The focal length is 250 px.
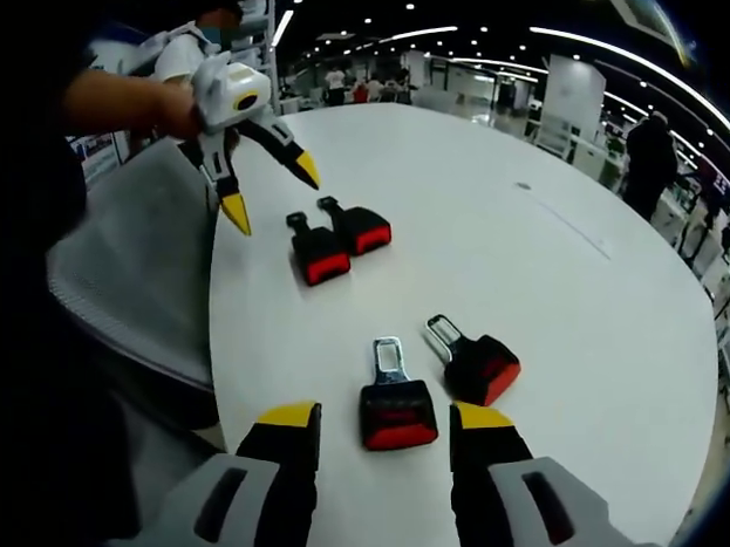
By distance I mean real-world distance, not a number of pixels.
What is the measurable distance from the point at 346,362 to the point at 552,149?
3.580m

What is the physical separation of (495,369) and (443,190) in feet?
1.130

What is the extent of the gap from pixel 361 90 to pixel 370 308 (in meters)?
5.124

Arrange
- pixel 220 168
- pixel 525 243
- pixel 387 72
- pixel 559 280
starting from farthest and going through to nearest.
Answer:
pixel 387 72 > pixel 525 243 > pixel 559 280 > pixel 220 168

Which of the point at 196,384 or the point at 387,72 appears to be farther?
the point at 387,72

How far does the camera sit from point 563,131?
2.001m

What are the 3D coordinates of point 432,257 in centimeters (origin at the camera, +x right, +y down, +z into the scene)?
(8.0, -2.0, 28.6)

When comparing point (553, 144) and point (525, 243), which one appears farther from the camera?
point (553, 144)

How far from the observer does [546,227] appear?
0.335 m

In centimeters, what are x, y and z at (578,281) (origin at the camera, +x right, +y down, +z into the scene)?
(29.1, 0.7, 24.7)

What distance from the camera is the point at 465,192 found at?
0.409 meters

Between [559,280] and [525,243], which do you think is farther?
[525,243]

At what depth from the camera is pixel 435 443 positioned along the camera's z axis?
0.144 m

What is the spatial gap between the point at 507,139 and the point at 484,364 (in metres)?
1.028

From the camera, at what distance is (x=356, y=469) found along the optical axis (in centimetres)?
13.4

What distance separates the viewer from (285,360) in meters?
0.199

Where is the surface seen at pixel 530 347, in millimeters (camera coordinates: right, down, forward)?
(158, 69, 192)

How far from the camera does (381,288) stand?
0.253 meters

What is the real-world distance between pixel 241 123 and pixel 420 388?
328 millimetres

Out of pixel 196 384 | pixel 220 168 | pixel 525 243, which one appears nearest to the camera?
pixel 196 384

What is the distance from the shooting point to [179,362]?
0.565 ft

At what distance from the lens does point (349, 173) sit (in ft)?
1.557

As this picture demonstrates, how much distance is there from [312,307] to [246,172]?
0.495m
